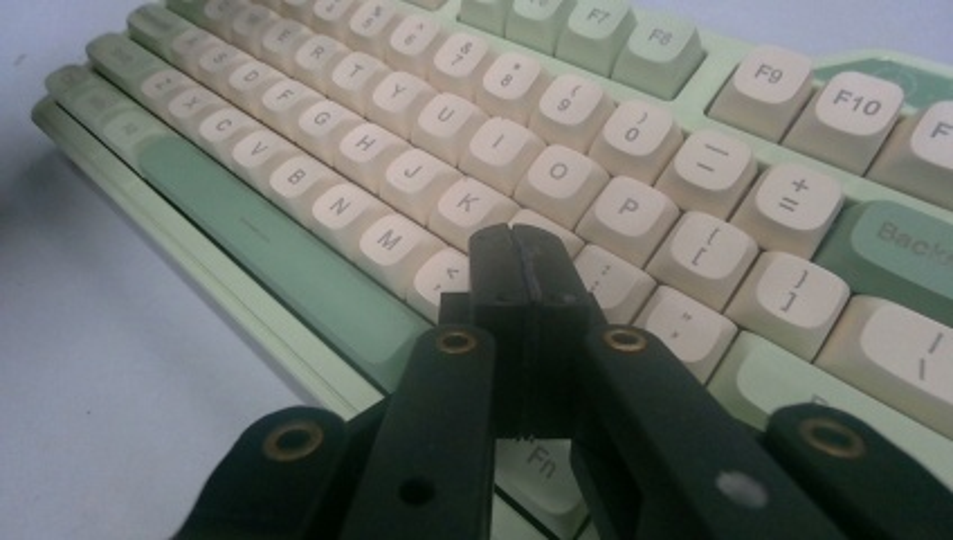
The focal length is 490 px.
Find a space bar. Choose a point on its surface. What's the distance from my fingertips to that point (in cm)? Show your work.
Where the fingertips would meet: at (514, 298), depth: about 11.2 cm
Space bar: at (365, 322), depth: about 11.3 cm
Forward = object depth - fingertip depth = 11.3 - 11.2 = 0.1 cm
Right of the fingertips: about -3.4 cm
Down from the fingertips: about 0.6 cm
Straight-line distance = sqrt(forward^2 + right^2 + down^2) = sqrt(0.1^2 + (-3.4)^2 + 0.6^2) = 3.5 cm
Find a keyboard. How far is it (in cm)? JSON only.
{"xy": [309, 136], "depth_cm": 14.3}
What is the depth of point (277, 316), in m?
0.123
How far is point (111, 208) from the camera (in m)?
0.183
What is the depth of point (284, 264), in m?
0.124
